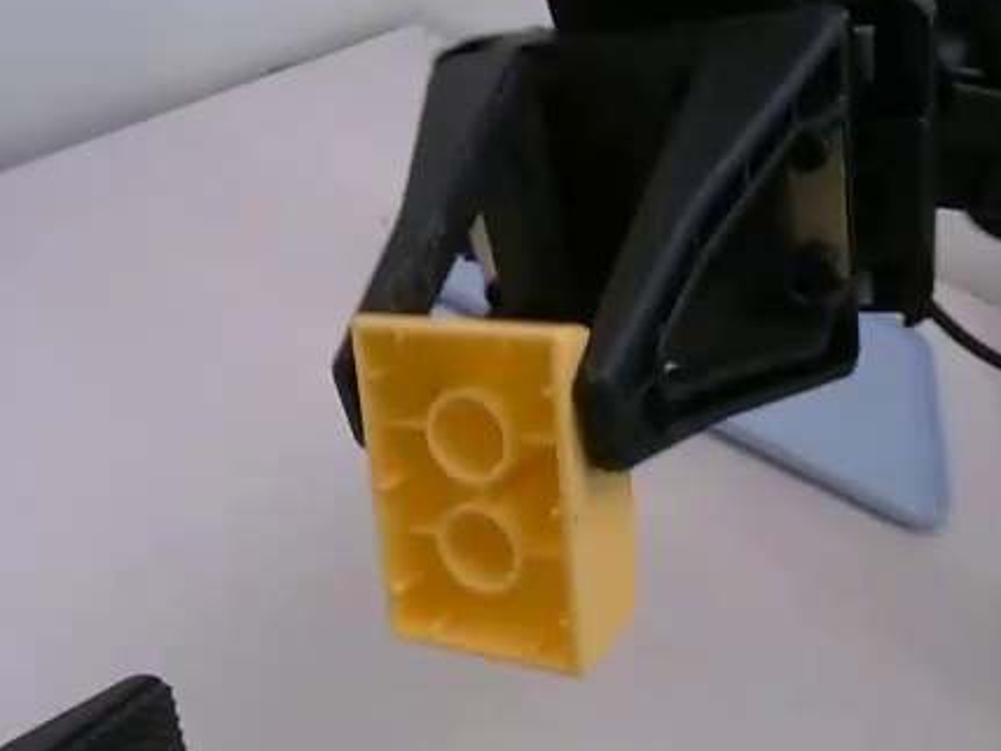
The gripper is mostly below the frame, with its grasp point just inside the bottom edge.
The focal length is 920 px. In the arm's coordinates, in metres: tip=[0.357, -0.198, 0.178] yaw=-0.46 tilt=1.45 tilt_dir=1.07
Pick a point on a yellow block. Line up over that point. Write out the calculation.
Yellow block: pixel (475, 497)
Going straight down, the gripper lands: below the picture
Offset right in the picture ≈ -0.019 m
Offset up in the picture ≈ 0.033 m
Picture right, in the arm's axes = (cos(yaw), sin(yaw)) = (cos(-0.46), sin(-0.46)) = (0.896, -0.444)
Picture up, in the arm's axes = (-sin(yaw), cos(yaw)) = (0.444, 0.896)
Move = offset right · picture right + offset up · picture up = -0.019 · (0.896, -0.444) + 0.033 · (0.444, 0.896) = (-0.002, 0.038) m
Target = tip + move = (0.357, -0.198) + (-0.002, 0.038) = (0.355, -0.160) m
Distance to move = √((-0.002)² + 0.038²) = 0.038 m
Already lined up (within 0.02 m)? 0.038 ≥ 0.02, so no
